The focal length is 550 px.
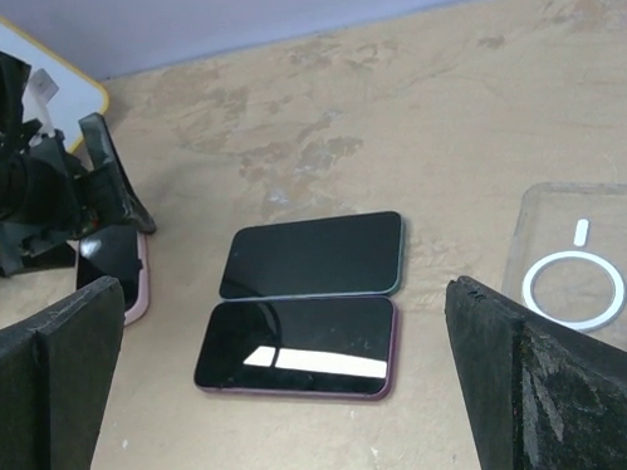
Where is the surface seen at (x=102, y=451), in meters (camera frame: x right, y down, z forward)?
(-0.158, 0.162, 0.399)

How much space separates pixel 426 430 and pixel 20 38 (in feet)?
2.122

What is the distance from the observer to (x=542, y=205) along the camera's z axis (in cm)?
37.4

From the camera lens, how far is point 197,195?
21.09 inches

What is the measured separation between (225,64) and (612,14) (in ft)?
1.360

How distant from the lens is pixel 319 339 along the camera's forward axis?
0.372 metres

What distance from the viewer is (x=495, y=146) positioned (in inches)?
16.55

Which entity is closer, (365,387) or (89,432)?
(89,432)

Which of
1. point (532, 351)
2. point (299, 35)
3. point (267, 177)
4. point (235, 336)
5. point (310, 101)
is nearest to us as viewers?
point (532, 351)

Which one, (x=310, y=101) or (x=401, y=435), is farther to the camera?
(x=310, y=101)

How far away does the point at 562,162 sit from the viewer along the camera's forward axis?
1.268ft

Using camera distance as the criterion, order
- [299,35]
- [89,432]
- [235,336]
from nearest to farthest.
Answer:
[89,432] → [235,336] → [299,35]

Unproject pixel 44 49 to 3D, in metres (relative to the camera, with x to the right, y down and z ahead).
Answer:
(-0.335, -0.231, 0.660)

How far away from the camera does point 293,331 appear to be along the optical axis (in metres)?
0.383

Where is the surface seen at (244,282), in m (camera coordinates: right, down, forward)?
(-0.055, 0.037, 0.429)

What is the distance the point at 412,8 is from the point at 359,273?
0.356m

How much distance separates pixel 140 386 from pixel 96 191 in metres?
0.165

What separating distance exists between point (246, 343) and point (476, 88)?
283 mm

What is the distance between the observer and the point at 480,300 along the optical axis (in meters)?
0.126

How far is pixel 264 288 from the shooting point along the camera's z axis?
1.368 ft

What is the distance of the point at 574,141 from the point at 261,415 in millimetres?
290

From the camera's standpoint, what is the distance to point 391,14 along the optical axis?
24.26 inches

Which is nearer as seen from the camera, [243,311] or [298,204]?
[243,311]
